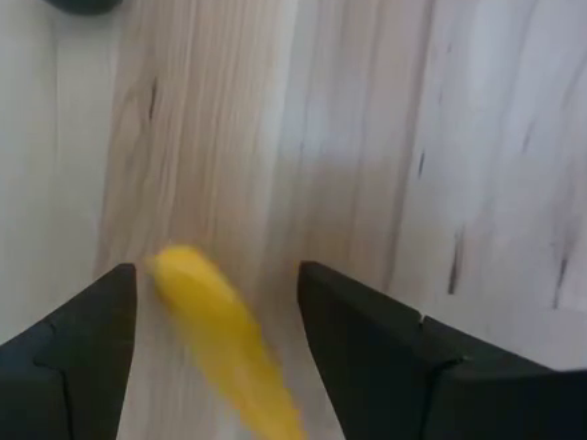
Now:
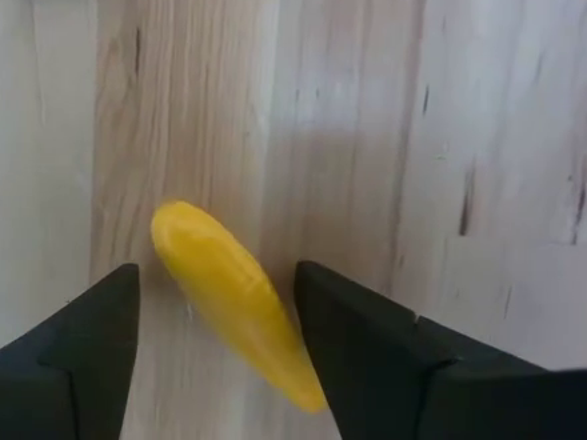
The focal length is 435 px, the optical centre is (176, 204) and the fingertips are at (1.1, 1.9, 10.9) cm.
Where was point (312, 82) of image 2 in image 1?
[317, 135]
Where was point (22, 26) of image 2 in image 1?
[44, 69]
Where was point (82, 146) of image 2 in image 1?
[93, 183]
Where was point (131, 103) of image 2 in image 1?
[143, 147]
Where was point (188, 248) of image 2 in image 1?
[186, 289]
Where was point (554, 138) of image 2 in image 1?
[538, 206]
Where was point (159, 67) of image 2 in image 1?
[172, 116]
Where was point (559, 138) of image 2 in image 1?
[543, 206]
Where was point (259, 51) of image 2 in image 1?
[268, 105]
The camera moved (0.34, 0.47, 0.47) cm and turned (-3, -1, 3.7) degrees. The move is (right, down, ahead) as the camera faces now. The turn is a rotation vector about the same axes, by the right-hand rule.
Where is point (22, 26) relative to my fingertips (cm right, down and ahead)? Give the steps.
Match in image 1: (44, 69)
Lens distortion: small
With the camera's turn undone = (44, 69) rotated by (3, 1, -3.7) degrees = (41, 53)
Shift in y = 53 − 26 = 27 px
Pixels from centre = 53 − 204 = -151 px
Depth = (focal length × move down − pixels from centre × move ahead) ÷ shift = (435 × 0.47 − (-151) × 0.47) ÷ 27 = (204.45 − (-70.97)) ÷ 27 = 275.42 ÷ 27 = 10.2 cm
Right of the camera = (x − centre x) × depth ÷ focal length = (22 − 176) × 10.2 ÷ 435 = -3.6 cm
Down from the camera = (y − centre y) × depth ÷ focal length = (26 − 204) × 10.2 ÷ 435 = -4.2 cm
From the fingertips = (right, down, depth) − fingertips = (-3.6, -4.2, 10.2) − (1.1, 1.9, 10.9) = (-4.7, -6.1, -0.7) cm
Would closing now pinch that exact spot? no
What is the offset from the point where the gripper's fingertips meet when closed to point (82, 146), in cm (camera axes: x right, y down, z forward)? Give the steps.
Match in image 1: (93, 183)
Lens distortion: small, but the shift is too small to rely on once the turn is undone
Estimated depth ≈ 10.8 cm
Right of the camera = (x − centre x) × depth ÷ focal length = (82 − 176) × 10.8 ÷ 435 = -2.3 cm
Down from the camera = (y − centre y) × depth ÷ focal length = (146 − 204) × 10.8 ÷ 435 = -1.4 cm
From the fingertips = (right, down, depth) − fingertips = (-2.3, -1.4, 10.8) − (1.1, 1.9, 10.9) = (-3.4, -3.3, -0.1) cm
Would closing now pinch that exact spot? no
